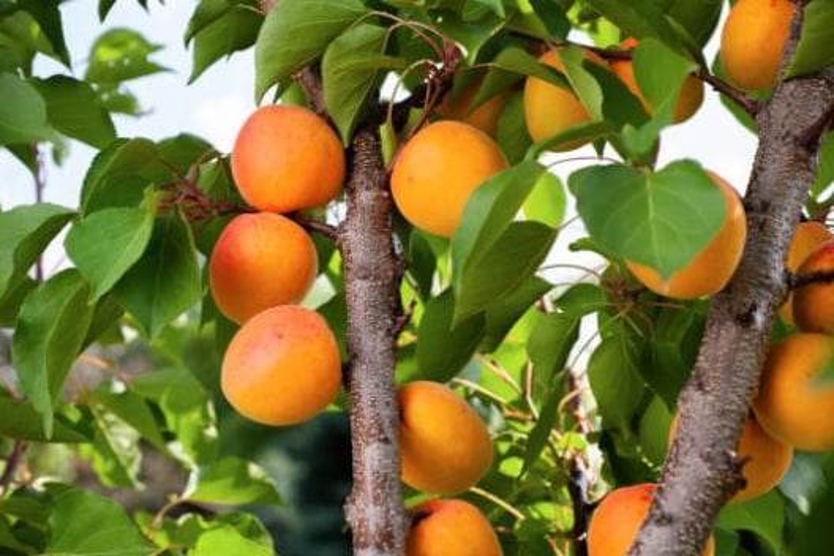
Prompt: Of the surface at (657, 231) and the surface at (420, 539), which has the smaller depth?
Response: The surface at (657, 231).

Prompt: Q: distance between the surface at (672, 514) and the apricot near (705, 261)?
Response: 0.101 meters.

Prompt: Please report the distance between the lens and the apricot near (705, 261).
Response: 0.706 meters.

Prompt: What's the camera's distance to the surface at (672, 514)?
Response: 0.724 meters.

